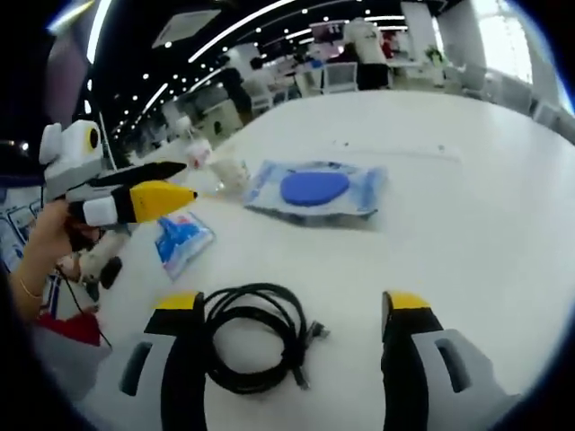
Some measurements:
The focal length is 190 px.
Input: Camera distance of pixel [232, 138]?
Output: Along the camera's viewing axis, pixel [232, 138] is 0.698 m out.
Input: What's the distance from my viewpoint to pixel [390, 156]?
Output: Pixel [390, 156] is at a depth of 0.289 m.
Input: Quick one: pixel [373, 247] or pixel [271, 193], which is farther out from the camera?
Output: Comparing how far pixel [271, 193] and pixel [373, 247] are from the camera, the farther is pixel [271, 193].
